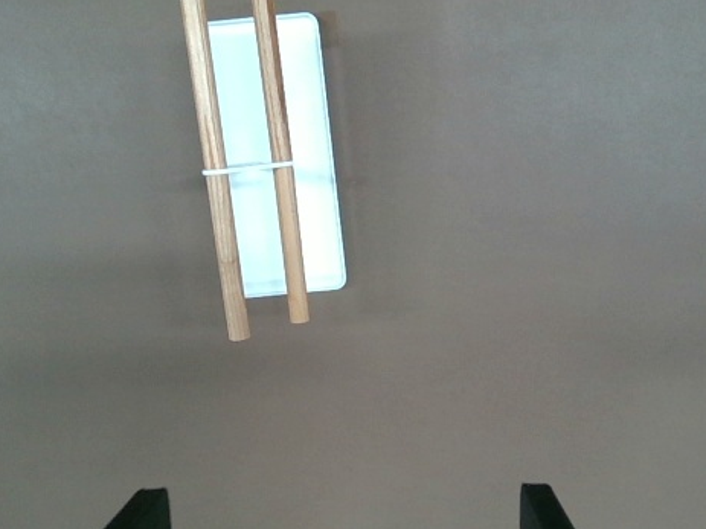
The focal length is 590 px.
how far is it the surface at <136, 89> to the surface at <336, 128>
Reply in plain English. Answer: Around 17.4cm, point to point.
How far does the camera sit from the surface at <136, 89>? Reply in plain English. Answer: Looks like 51.9cm.
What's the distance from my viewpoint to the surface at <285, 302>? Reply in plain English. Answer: The camera is 55.1cm from the surface at <285, 302>.
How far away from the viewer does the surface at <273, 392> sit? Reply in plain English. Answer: Somewhere near 56.8cm.
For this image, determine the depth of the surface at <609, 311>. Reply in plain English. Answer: I'd say 54.2cm.
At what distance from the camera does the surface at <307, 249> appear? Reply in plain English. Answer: 53.4cm from the camera.
